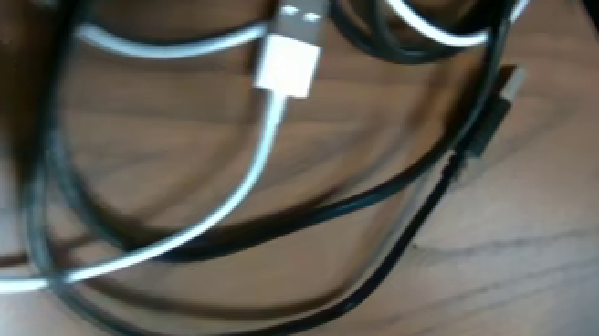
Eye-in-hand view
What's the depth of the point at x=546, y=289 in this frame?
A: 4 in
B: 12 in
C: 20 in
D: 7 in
B
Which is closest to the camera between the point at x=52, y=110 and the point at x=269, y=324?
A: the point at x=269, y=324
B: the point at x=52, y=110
B
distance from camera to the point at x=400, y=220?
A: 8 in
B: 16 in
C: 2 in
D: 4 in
A
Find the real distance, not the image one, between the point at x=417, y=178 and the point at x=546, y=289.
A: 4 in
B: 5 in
B
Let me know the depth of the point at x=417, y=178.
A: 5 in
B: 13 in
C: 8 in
C
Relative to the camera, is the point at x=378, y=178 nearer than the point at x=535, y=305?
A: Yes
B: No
A
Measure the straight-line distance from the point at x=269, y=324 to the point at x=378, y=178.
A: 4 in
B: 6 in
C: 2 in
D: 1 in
C
